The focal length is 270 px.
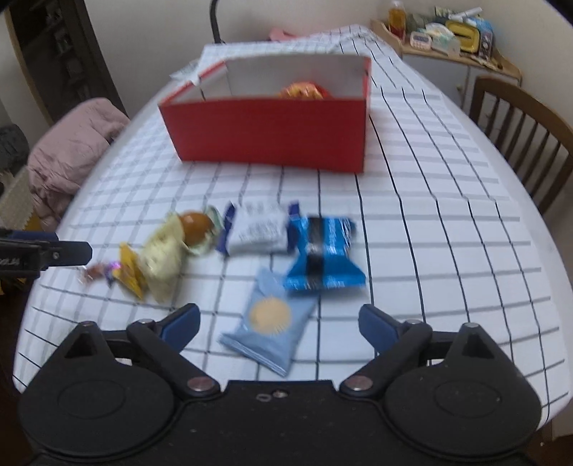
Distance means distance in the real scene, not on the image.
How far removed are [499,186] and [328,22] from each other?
3.366 feet

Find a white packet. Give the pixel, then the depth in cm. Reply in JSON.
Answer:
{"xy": [258, 229], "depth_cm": 27.3}

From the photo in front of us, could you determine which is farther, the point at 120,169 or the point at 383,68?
the point at 383,68

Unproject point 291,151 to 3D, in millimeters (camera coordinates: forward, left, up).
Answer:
(335, -6, 104)

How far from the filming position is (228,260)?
0.898 ft

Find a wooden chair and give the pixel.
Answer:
[520,125]

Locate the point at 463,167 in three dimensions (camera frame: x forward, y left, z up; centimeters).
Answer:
(32.9, -26.5, 10.0)

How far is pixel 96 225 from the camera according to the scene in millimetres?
340

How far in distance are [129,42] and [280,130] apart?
4.000 ft

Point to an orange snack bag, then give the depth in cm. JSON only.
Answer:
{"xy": [303, 91], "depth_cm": 38.4}

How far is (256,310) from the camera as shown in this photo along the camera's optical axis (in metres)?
0.22

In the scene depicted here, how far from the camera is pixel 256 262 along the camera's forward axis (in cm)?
26.8

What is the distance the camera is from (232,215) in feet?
0.96

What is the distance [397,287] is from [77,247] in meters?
0.28

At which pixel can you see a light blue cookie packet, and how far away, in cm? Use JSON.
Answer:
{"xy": [272, 319], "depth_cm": 21.1}

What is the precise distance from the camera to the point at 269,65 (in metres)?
0.43

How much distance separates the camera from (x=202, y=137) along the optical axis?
35.1 cm

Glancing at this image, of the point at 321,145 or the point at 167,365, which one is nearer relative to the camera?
the point at 167,365

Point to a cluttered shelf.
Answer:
(448, 35)

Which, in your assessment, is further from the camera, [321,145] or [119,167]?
[119,167]

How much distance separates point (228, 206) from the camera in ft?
0.99

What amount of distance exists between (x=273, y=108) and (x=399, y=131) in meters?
0.23

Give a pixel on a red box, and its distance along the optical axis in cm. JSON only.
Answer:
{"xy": [269, 136], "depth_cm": 32.2}
